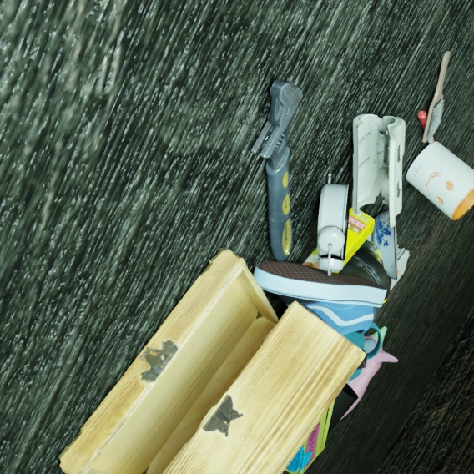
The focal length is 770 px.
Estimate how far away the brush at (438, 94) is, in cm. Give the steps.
Opposite edges: (450, 52), (425, 142)
Actual size parallel to the image plane ≈ 13.7 cm
Size in the image = √((450 - 425)² + (142 - 52)²) = 93 px
Distance from the camera = focal length × actual size / size in the image = 770 × 13.7 / 93 = 113.4 cm
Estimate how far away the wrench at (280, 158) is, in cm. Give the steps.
Opposite edges: (286, 81), (274, 259)
Actual size parallel to the image plane ≈ 18.8 cm
Size in the image = √((286 - 274)² + (259 - 81)²) = 178 px
Distance from the camera = focal length × actual size / size in the image = 770 × 18.8 / 178 = 81.3 cm
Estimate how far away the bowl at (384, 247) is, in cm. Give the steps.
Opposite edges: (384, 210), (392, 279)
Actual size parallel to the image plane ≈ 11.0 cm
Size in the image = √((392 - 384)² + (279 - 210)²) = 69 px
Distance from the camera = focal length × actual size / size in the image = 770 × 11.0 / 69 = 122.8 cm
